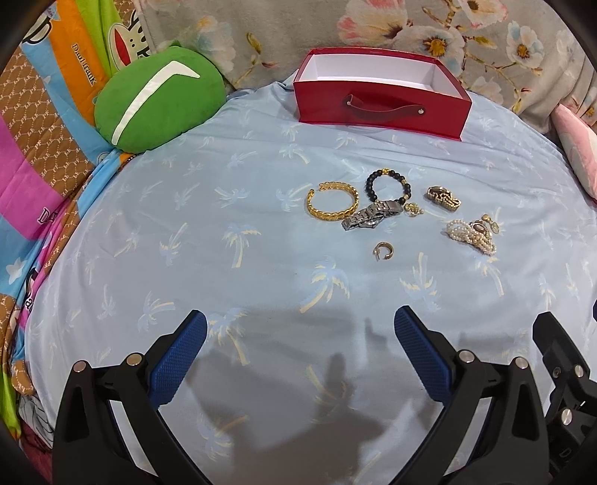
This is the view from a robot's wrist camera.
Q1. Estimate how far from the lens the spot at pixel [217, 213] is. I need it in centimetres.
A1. about 26.2 cm

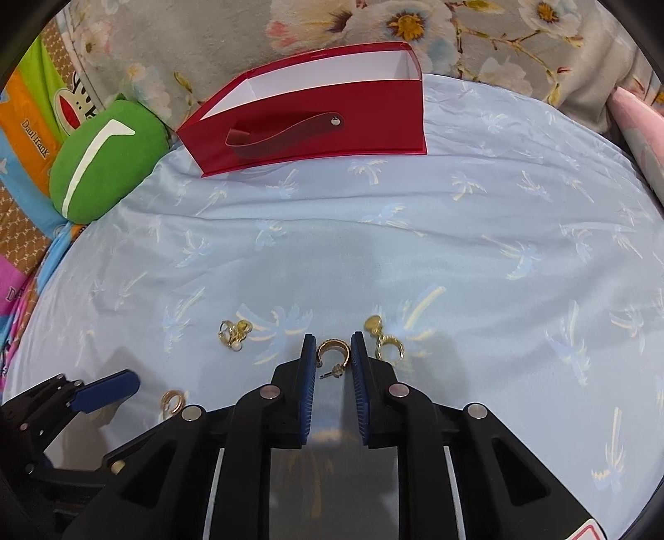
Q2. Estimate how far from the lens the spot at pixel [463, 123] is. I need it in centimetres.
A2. about 29.3 cm

